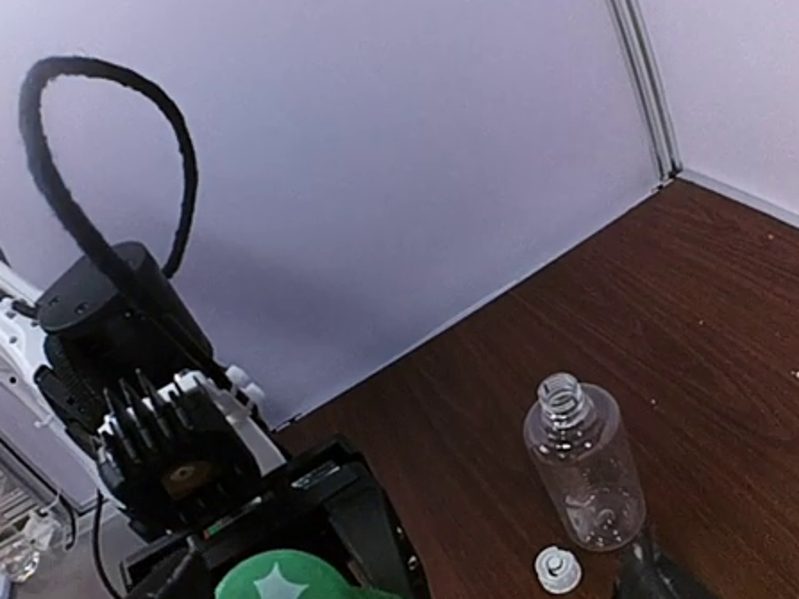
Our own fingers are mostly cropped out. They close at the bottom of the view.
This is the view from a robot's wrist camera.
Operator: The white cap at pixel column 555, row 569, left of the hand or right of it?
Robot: Right
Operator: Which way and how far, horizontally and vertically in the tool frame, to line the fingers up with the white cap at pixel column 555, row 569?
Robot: Right 11.1 cm, down 29.3 cm
